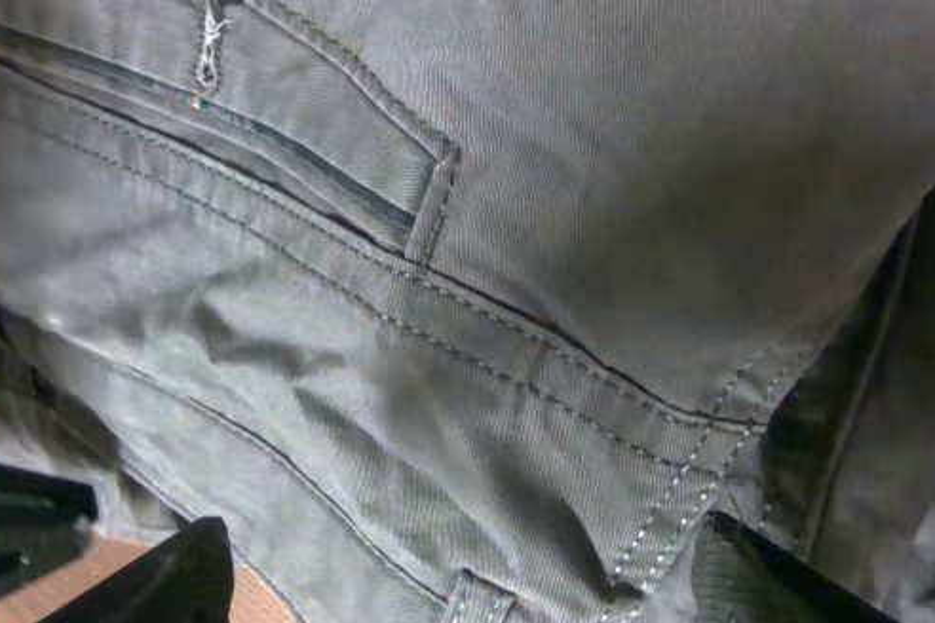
### Tell me if the welt pocket at (x=287, y=122) is further right than the fingers. Answer yes or no.
No

### Are you pointing at the grey cloth at (x=422, y=285) closely enough that the miss is under 1.9 inches? Answer yes or no.
Yes

### what's the forward distance to the welt pocket at (x=287, y=122) from the fingertips along the gripper's pointing direction
No need to be exact. Reply in plain English.
I'd say 2 inches.

### How far in front of the end effector tip, along its axis, is the grey cloth at (x=422, y=285)? No need to be exact. Reply in plain English.
About 1 inch.

### From what the wrist cam shows, up or down to be dead-on the welt pocket at (x=287, y=122)? Reply in plain English.
Up from the camera's view.

